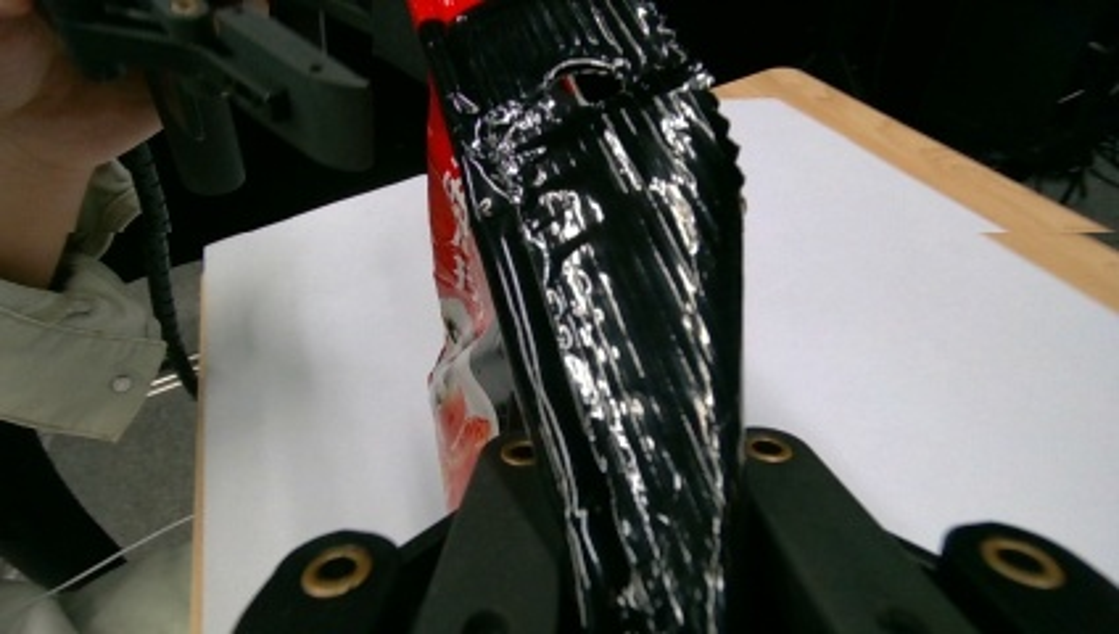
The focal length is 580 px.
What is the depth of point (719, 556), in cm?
6.1
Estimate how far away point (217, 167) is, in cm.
24.6
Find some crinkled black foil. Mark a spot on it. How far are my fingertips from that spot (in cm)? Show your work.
Where the fingertips would meet: pixel (604, 350), depth: about 11.2 cm
Crinkled black foil: pixel (595, 265), depth: about 7.0 cm
Forward = object depth - fingertip depth = 7.0 - 11.2 = -4.2 cm
Right of the fingertips: about -0.4 cm
Down from the fingertips: about -1.3 cm
Straight-line distance = sqrt(forward^2 + right^2 + down^2) = sqrt((-4.2)^2 + (-0.4)^2 + (-1.3)^2) = 4.4 cm
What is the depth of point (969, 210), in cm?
39.9
